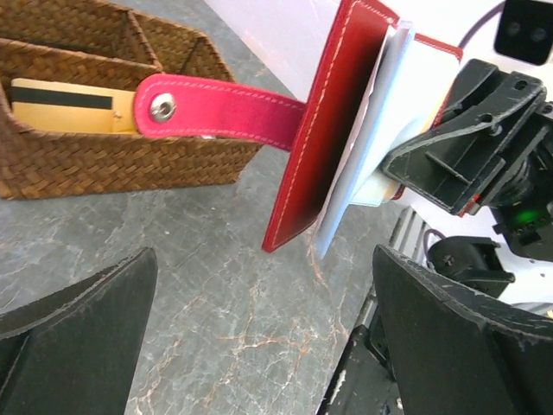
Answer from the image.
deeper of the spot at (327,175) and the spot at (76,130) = spot at (76,130)
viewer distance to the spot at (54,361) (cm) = 7.6
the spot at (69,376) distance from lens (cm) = 8.2
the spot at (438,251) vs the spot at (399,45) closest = spot at (399,45)
